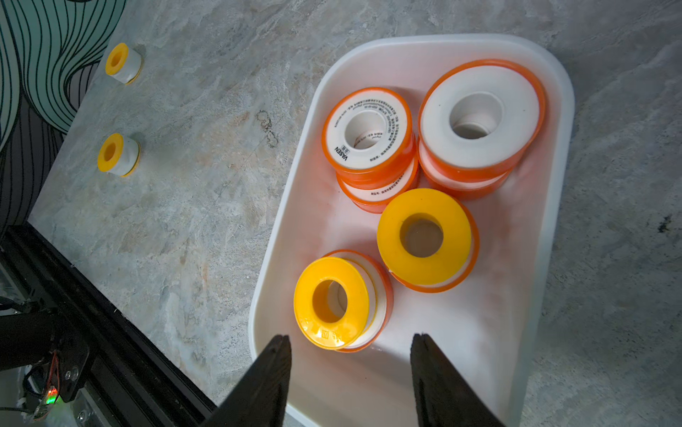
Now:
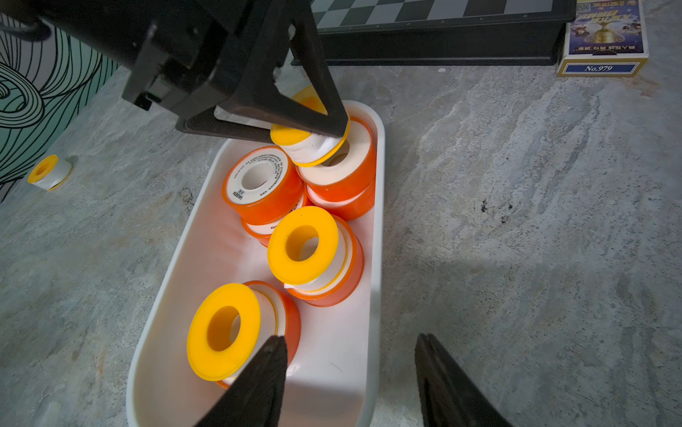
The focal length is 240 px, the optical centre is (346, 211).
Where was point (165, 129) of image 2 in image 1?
[232, 24]
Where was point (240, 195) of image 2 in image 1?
[344, 154]
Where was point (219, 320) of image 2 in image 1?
[320, 287]
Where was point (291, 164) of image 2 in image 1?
[410, 124]
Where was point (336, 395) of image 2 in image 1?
hidden
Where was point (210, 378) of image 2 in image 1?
[318, 345]
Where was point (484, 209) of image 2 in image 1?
[663, 229]
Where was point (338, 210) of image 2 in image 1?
[459, 191]
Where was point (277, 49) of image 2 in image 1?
moved
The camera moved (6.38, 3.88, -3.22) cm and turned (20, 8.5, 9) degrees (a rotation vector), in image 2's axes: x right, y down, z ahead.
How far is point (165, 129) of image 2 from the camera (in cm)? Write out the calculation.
Same point in image 1: (232, 24)
Lens distortion: small, but non-square pixels can throw off triangulation
Estimated depth ~ 41.0 cm
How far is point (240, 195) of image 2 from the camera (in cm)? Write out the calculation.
Same point in image 1: (344, 154)
Lens distortion: small
Without the rotation = (344, 154) rotated by (-20, -8.5, -9) degrees = (306, 242)
Shift in x = 306 - 240 = 66 px
Pixels from centre = 306 - 346 = -40 px
Depth = (focal length * move right - pixels from centre * move ahead) / shift = (240 * 6.38 - (-40) * (-3.22)) / 66 = (1531.2 - 128.8) / 66 = 1402.4 / 66 = 21.2 cm
